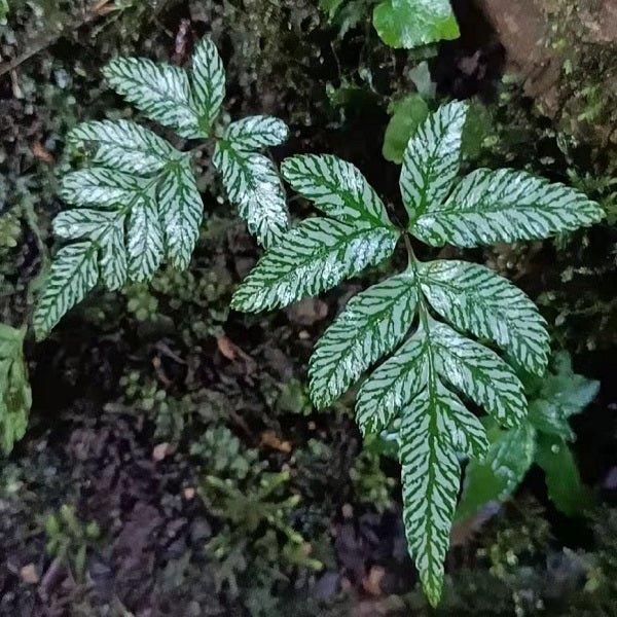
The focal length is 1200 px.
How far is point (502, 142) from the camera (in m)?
0.345
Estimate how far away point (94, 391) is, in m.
0.384
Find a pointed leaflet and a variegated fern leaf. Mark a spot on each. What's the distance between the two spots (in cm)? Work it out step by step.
Pointed leaflet: at (428, 486), depth ≈ 28.7 cm
Variegated fern leaf: at (418, 307), depth ≈ 30.2 cm
Difference in the image plane ≈ 4.3 cm
Depth difference = 30.2 - 28.7 = 1.5 cm
Distance = √(difference in the image plane² + depth difference²) = √(4.3² + 1.5²) = 4.6 cm
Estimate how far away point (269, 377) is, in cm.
38.7
